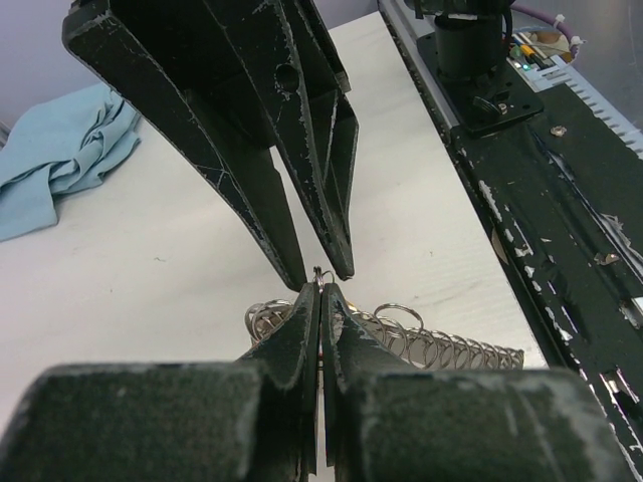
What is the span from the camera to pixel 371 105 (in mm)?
448

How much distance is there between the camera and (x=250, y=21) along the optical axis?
11.6 centimetres

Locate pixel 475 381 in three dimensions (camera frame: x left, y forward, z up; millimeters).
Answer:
(-12, 33, -12)

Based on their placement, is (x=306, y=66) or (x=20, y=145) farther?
(x=20, y=145)

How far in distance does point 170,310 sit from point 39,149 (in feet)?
1.297

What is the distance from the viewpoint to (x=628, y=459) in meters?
0.199

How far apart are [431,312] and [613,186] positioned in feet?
0.544

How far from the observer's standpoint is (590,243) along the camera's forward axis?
0.270m

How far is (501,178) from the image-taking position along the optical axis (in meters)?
0.327

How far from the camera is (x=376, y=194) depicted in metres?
0.364

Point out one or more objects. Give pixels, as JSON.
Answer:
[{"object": "thin metal keyring", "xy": [319, 273]}]

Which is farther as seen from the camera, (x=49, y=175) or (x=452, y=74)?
(x=49, y=175)

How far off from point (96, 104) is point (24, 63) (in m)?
0.173

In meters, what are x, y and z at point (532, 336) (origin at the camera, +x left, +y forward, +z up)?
(-0.131, 0.249, -0.062)

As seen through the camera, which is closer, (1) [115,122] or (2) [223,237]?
(2) [223,237]

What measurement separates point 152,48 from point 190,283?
279 mm

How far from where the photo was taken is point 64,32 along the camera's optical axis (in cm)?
11.6

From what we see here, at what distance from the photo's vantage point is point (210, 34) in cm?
12.9
